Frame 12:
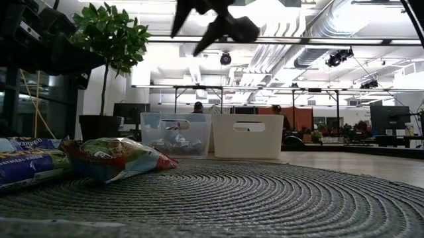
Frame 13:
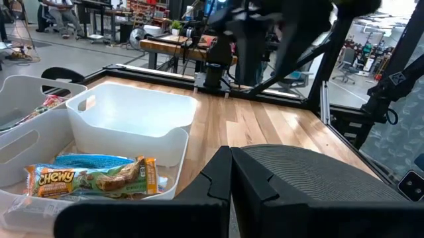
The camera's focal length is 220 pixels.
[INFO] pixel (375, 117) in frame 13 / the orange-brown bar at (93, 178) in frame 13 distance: 95.3 centimetres
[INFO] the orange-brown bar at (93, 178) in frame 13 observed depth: 23.2 centimetres
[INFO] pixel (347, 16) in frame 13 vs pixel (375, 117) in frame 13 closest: pixel (347, 16) in frame 13
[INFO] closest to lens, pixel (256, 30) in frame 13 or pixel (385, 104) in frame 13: pixel (256, 30) in frame 13
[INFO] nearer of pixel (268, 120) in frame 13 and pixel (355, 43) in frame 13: pixel (268, 120) in frame 13
